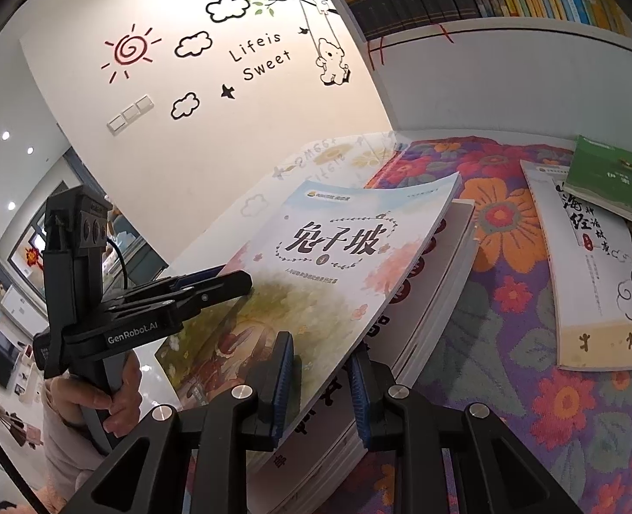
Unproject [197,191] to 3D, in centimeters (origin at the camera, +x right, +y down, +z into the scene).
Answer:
(-62.4, -35.5, 129.0)

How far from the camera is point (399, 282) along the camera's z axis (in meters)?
0.122

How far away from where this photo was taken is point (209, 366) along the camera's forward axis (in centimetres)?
15.9

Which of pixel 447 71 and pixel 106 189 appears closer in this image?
pixel 447 71

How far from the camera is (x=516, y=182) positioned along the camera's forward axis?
0.204 metres

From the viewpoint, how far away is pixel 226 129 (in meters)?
1.310

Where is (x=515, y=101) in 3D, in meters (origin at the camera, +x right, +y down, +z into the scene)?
(0.297, -0.241, 0.265)

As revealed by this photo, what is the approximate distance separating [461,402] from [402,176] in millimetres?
258

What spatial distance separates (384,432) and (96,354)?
0.155 meters

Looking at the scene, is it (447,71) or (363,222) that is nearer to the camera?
(363,222)

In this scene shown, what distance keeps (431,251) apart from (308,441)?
4.76 inches

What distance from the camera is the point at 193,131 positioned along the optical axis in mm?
1195

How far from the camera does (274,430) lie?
2.58 inches

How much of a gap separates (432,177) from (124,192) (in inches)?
52.44

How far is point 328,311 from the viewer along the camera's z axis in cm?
13.6

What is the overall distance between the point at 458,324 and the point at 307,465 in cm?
12.0

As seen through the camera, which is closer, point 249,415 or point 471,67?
point 249,415

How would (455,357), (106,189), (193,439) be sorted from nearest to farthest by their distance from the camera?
(193,439) → (455,357) → (106,189)

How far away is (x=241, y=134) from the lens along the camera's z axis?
1375mm

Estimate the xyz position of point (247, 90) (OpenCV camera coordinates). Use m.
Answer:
(-0.405, -0.994, 1.324)

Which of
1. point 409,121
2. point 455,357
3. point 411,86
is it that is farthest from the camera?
point 409,121

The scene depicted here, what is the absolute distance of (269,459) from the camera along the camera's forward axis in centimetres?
9.6

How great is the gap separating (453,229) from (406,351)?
0.269ft
